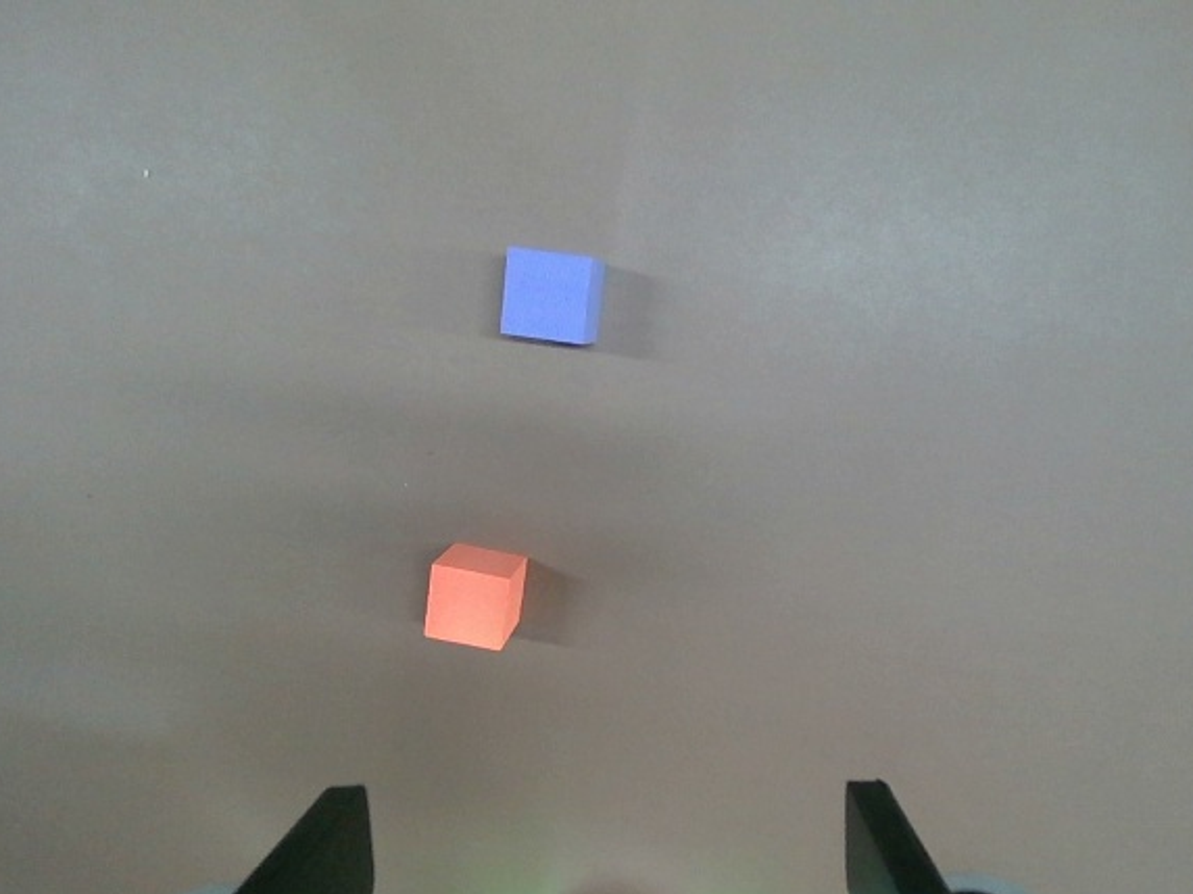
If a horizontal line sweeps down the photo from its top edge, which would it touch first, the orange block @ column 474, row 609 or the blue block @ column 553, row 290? the blue block
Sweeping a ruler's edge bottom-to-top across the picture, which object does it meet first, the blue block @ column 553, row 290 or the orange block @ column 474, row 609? the orange block
